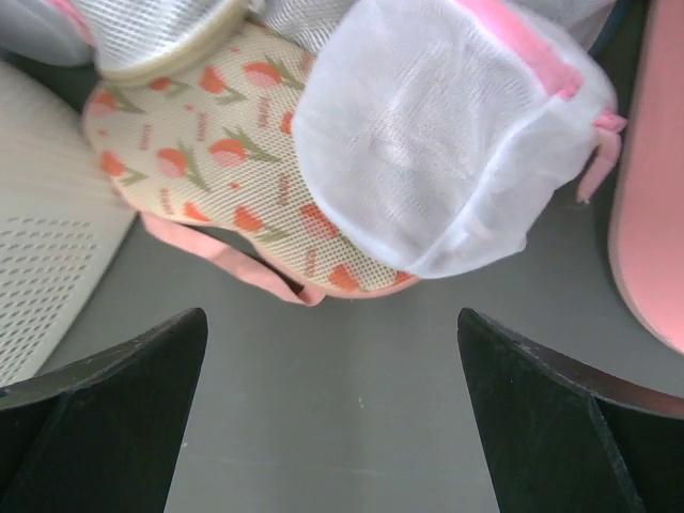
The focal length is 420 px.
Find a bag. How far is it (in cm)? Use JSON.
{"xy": [447, 112], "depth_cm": 21.2}
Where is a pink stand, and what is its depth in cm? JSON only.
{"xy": [647, 229], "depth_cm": 28.3}
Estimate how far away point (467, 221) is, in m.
0.23
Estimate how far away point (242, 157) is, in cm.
30.2
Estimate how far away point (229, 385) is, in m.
0.37
